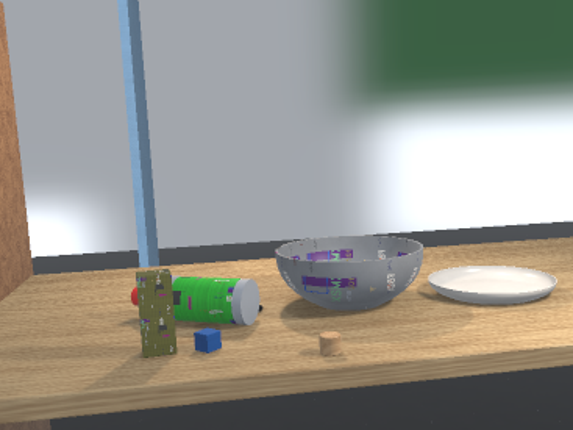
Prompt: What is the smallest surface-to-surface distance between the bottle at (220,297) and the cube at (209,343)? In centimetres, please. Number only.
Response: 7.1

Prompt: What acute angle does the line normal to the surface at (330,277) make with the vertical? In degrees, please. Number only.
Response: 78

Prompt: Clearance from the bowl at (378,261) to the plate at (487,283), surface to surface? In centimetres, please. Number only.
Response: 3.5

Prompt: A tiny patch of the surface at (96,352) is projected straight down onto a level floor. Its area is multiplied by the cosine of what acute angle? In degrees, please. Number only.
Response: 0

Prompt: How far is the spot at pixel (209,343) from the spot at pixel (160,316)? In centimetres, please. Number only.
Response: 7.4

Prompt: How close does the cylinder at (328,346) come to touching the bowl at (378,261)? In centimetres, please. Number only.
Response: 12.7

